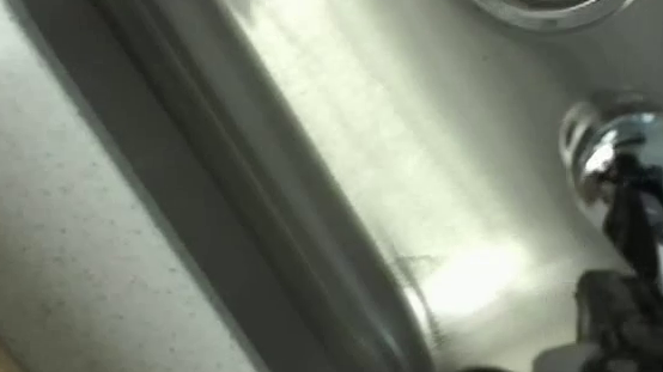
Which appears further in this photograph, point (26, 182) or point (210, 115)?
point (210, 115)

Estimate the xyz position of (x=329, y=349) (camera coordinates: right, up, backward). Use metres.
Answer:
(0.000, -0.086, -0.462)

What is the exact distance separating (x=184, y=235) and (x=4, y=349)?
80mm

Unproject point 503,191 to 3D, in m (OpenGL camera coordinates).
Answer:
(0.093, -0.003, -0.468)

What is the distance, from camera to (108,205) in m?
0.33

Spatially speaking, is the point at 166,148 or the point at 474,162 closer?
the point at 166,148

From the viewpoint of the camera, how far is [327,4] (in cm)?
45.2

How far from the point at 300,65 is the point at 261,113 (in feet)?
0.11

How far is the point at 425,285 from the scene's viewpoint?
48.2 centimetres

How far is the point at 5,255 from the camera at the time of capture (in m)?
0.34

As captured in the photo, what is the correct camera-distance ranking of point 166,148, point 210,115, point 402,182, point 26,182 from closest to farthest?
point 26,182, point 166,148, point 210,115, point 402,182

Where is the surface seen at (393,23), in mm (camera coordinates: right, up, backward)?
(32, 83, -453)

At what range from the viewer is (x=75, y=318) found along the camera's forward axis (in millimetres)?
347

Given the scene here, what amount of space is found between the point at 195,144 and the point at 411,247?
0.13 m

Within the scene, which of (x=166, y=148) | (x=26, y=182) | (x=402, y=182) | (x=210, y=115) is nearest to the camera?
(x=26, y=182)

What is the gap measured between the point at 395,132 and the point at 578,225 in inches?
4.40

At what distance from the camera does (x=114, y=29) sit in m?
0.43

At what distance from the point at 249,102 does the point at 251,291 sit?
0.10 m

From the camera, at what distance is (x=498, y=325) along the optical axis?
0.47 meters

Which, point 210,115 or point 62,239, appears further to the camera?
point 210,115

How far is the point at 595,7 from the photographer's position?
44.1 cm

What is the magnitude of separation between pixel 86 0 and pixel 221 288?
0.15 m

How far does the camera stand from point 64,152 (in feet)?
1.07
